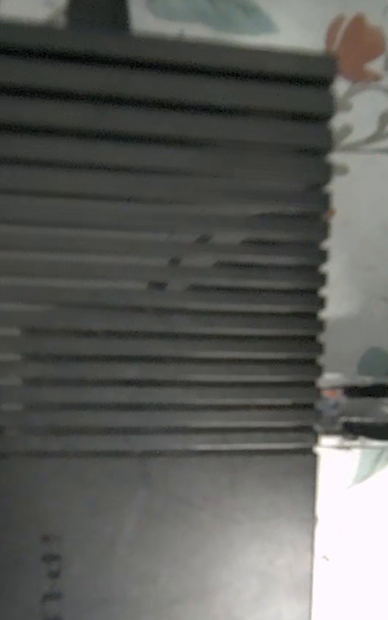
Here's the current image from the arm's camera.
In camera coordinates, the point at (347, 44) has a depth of 0.102 metres.
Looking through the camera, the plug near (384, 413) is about 0.086 metres away.
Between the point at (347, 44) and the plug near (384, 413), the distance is 0.067 metres.
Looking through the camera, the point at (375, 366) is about 0.095 metres away.
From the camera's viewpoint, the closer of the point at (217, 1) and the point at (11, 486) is the point at (11, 486).
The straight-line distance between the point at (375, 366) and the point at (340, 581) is 0.043 metres.
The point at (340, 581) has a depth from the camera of 0.089 metres.
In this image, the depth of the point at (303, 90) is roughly 0.068 metres.
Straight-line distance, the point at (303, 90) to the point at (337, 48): 0.040 metres.
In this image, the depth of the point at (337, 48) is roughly 0.101 metres.
